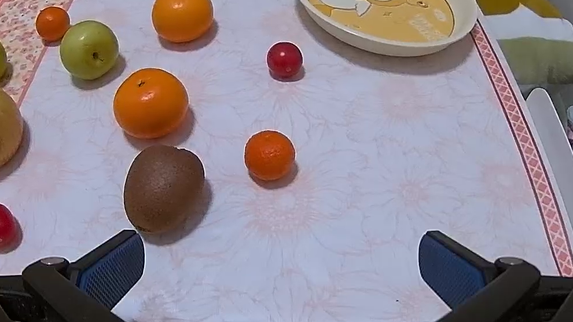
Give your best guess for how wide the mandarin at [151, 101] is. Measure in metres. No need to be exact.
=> My estimate is 0.06 metres.
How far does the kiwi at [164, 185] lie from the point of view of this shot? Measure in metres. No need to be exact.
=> Its depth is about 0.27 metres.
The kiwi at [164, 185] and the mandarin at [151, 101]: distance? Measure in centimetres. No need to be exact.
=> That's roughly 7 centimetres.
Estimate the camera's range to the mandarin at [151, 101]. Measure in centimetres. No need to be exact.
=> The camera is 31 centimetres from the mandarin at [151, 101].
